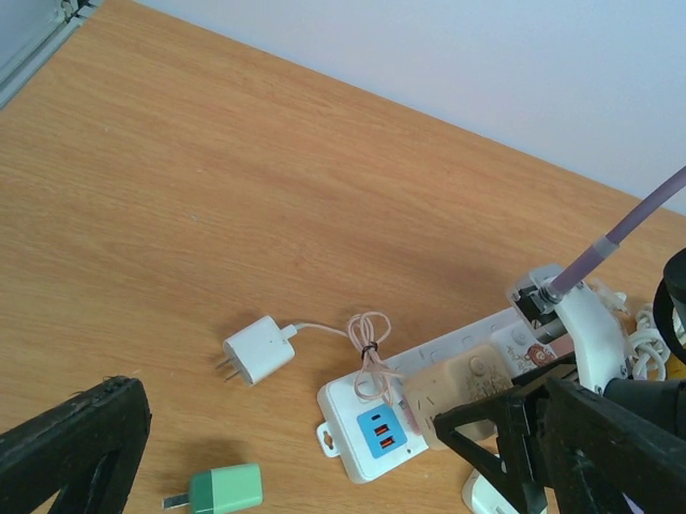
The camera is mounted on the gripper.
- From the camera's view, which side of the beige cube plug at pixel <463, 379> should I push, left or right, to slide it away from the white power strip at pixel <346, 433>?
- left
- A crop window starts centred on the image; to move it farther from the beige cube plug at pixel <463, 379>, should it slide left or right?
- left
- Starting a slow upward pan at the bottom of the picture, which would a viewer see before the other: the white power strip or the white two-prong plug at pixel <258, 350>?
- the white power strip
